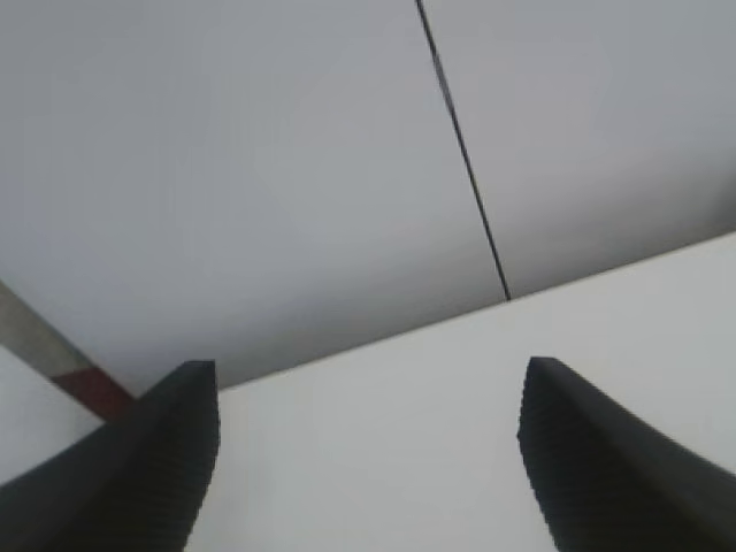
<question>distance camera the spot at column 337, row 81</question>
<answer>The depth of the spot at column 337, row 81 is 39.0 cm.</answer>
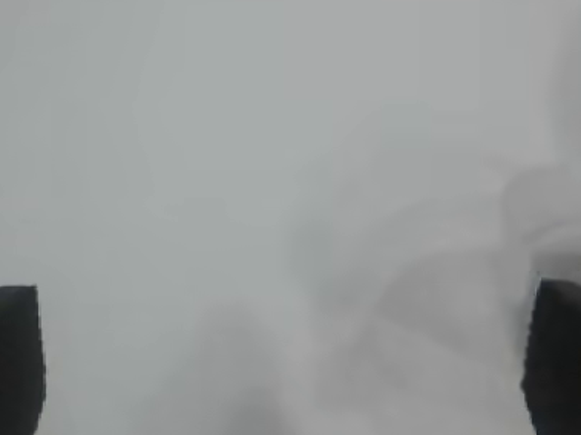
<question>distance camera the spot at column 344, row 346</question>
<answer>The depth of the spot at column 344, row 346 is 23.0 cm.</answer>
